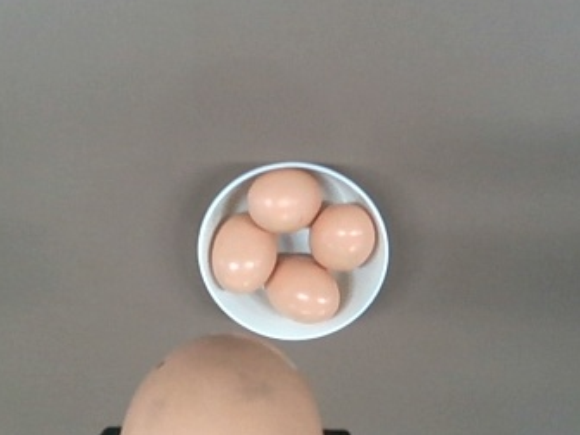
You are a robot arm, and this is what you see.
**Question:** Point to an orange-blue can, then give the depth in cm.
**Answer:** I can't answer that: there isn't an orange-blue can in the photo.

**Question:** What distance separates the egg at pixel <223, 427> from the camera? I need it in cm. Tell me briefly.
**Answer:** Looks like 13.6cm.

